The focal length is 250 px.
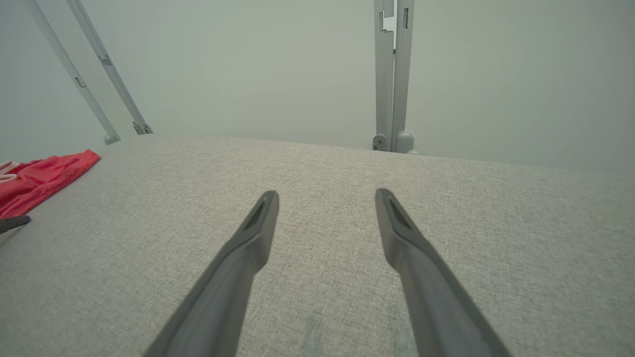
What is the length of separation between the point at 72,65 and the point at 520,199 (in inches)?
47.52

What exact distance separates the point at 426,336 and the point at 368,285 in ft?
0.350

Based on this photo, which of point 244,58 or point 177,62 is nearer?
point 244,58

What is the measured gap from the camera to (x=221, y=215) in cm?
24.0

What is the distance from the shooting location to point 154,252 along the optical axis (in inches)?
8.45

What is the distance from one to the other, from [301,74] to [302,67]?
0.017 metres

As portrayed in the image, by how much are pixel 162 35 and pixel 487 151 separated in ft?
3.073

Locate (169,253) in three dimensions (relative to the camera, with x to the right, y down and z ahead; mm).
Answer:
(-129, 65, 211)

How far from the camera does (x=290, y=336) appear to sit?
144 mm

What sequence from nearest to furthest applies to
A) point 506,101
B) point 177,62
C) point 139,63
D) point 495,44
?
point 495,44 < point 506,101 < point 177,62 < point 139,63

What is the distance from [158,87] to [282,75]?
52.4 cm

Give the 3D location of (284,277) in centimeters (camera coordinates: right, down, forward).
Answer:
(-2.4, 7.1, 17.6)

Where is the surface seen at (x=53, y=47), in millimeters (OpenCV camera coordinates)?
(-832, -414, 716)

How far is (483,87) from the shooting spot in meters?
0.475

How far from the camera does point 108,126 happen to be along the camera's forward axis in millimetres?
893

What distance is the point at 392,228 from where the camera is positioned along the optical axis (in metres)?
0.086

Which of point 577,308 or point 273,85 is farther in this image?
point 273,85

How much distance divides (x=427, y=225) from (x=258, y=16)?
59.9cm

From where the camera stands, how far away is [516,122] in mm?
484

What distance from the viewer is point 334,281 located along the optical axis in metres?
0.168

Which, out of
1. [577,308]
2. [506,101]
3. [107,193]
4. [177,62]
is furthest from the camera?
[177,62]

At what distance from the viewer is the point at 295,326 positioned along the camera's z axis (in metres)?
0.148

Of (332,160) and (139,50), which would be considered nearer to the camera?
(332,160)
